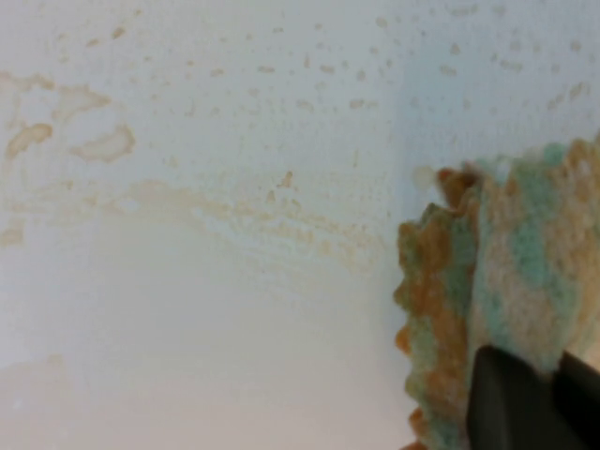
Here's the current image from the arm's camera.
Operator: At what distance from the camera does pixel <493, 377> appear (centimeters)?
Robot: 10.1 cm.
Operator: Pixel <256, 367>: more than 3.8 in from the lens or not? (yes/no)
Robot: Yes.
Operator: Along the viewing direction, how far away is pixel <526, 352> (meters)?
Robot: 0.109 m.
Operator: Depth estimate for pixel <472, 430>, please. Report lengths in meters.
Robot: 0.115 m.
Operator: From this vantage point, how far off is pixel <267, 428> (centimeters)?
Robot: 17.6 cm.
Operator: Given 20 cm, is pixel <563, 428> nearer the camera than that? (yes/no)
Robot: Yes.
